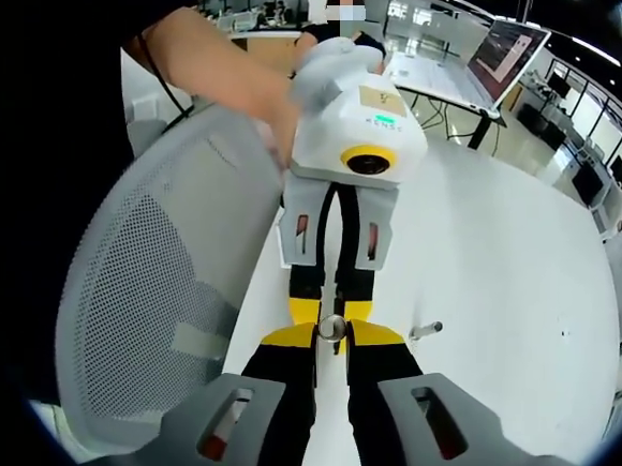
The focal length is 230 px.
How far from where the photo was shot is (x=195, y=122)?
211 millimetres

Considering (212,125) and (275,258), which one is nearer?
(212,125)

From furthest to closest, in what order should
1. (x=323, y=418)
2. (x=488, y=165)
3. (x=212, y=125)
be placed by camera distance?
(x=488, y=165)
(x=212, y=125)
(x=323, y=418)

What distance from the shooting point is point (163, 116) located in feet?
4.038

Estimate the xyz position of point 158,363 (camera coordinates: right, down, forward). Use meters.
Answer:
(-0.168, 0.143, 0.175)

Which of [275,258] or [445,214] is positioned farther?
[445,214]

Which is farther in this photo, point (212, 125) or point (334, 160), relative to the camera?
point (212, 125)

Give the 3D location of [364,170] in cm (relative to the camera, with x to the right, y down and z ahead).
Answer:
(2.8, -3.3, 11.4)

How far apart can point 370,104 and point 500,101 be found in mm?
437

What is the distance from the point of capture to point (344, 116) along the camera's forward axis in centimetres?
8.9

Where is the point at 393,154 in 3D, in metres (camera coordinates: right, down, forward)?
(0.038, -0.037, 0.097)

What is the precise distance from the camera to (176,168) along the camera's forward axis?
0.205 metres

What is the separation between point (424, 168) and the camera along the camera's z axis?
0.407m

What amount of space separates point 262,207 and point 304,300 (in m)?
0.214

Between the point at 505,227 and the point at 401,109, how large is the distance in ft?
1.389

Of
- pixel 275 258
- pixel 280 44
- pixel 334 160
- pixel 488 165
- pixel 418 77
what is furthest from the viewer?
pixel 280 44

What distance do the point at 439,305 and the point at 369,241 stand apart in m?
0.189

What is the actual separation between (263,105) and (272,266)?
19.1 centimetres

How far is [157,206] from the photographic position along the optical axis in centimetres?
19.1

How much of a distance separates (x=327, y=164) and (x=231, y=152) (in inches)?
7.80

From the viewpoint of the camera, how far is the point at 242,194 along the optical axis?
11.78 inches

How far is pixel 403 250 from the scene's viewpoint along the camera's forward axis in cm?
30.4

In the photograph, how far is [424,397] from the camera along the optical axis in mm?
49
